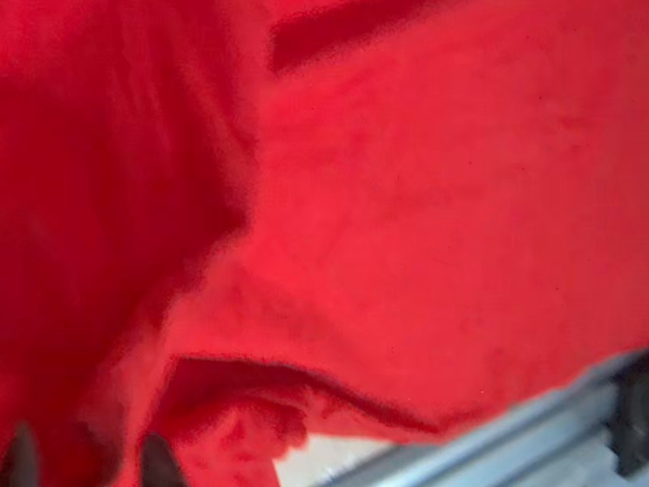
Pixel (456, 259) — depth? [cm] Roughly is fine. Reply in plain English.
Depth: 30 cm.
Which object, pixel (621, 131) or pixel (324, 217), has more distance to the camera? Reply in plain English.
Pixel (621, 131) is the more distant one.
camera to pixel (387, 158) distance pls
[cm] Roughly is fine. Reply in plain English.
Pixel (387, 158) sits about 25 cm away.
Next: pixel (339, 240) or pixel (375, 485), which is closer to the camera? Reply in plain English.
Pixel (339, 240) is the nearer one.
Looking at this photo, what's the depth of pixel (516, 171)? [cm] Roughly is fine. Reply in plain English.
That's 31 cm.
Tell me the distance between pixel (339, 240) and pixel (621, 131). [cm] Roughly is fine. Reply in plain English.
~18 cm
